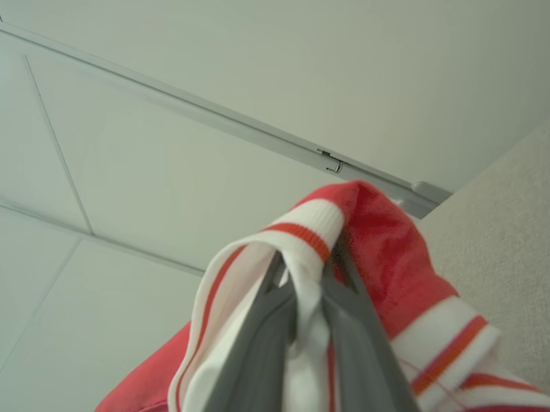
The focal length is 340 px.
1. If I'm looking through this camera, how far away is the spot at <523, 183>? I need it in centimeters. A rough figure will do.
29 centimeters
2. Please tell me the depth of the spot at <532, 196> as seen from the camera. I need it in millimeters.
269 millimeters
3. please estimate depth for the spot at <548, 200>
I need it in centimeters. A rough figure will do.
25 centimeters
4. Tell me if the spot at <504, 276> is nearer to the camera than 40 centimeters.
yes
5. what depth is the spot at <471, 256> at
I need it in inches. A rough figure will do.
13 inches
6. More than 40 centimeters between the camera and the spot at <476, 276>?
no
